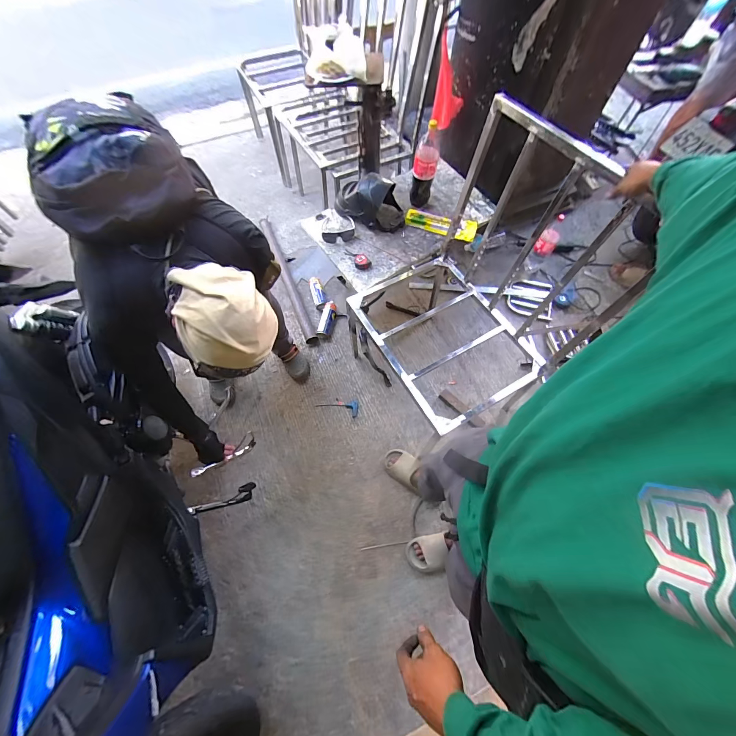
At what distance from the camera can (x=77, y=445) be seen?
2.702 feet

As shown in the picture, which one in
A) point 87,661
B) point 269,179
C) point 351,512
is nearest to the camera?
point 87,661

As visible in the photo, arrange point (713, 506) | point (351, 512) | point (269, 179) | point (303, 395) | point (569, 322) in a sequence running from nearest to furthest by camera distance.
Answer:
1. point (713, 506)
2. point (351, 512)
3. point (303, 395)
4. point (569, 322)
5. point (269, 179)

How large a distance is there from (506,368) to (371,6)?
86.90 inches

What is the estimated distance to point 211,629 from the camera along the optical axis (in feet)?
3.064

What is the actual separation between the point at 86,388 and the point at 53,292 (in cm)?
54.2

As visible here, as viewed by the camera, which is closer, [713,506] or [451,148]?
[713,506]

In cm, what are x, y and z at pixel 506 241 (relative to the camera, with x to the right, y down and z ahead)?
(88.6, -81.0, 200.9)

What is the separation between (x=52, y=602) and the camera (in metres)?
0.708

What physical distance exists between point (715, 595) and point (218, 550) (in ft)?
5.067

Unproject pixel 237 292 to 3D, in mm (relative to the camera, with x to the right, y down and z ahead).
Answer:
(-262, -153, 632)

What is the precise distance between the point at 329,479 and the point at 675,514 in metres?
1.351

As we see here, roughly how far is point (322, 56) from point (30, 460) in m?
1.568

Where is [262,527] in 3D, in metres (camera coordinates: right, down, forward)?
(-0.449, 0.678, 1.337)

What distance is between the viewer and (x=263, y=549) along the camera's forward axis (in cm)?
129.9

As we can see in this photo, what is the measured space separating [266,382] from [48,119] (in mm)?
1147

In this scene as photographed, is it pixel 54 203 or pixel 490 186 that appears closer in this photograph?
pixel 54 203

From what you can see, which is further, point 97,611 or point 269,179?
point 269,179

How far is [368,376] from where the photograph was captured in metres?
1.637

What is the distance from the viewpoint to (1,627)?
70.9 cm

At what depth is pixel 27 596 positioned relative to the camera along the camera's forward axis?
0.693 m

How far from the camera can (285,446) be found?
148.3 centimetres

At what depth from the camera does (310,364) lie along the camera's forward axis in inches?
66.00
